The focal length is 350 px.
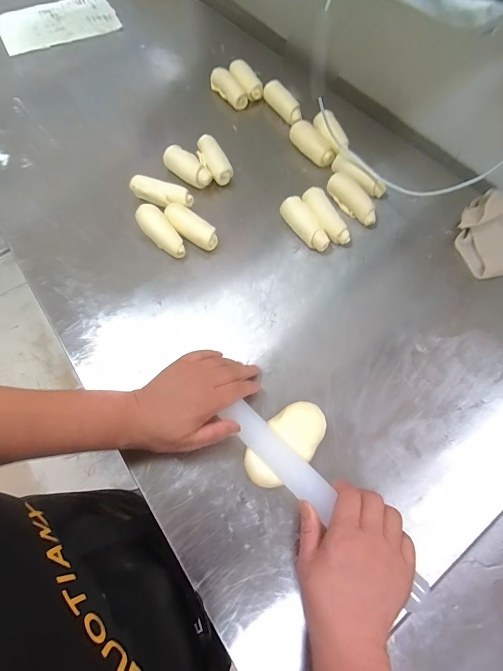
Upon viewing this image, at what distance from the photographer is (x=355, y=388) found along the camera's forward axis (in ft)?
1.401

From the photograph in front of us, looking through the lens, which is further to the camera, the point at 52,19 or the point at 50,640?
the point at 52,19

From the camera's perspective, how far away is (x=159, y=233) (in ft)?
1.631

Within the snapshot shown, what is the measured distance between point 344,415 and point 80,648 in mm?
312

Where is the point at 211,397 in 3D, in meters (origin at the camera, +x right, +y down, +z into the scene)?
(-0.041, 0.063, 0.354)

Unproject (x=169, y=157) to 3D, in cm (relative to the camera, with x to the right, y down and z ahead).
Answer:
(-13.0, -28.3, 55.1)

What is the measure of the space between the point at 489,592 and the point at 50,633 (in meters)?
0.378

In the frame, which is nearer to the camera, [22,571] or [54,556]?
[22,571]

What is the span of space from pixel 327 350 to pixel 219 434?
7.15 inches

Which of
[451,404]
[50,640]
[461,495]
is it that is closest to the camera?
[50,640]

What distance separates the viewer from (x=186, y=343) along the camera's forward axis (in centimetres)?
44.7

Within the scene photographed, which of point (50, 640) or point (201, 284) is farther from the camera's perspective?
point (201, 284)

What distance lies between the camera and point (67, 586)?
0.207 meters

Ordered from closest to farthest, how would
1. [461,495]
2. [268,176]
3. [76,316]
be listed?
[461,495] → [76,316] → [268,176]

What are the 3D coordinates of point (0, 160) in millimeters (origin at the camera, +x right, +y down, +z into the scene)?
(-430, -301, 595)

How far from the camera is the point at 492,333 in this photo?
1.514 feet

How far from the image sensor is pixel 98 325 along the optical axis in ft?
1.504

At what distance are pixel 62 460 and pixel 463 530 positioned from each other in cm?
123.8

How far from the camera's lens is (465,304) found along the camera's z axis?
1.579 ft

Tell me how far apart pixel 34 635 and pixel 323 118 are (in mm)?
737

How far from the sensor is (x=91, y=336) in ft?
1.487

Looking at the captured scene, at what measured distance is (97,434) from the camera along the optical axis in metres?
0.322

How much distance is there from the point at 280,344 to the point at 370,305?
13.9 centimetres
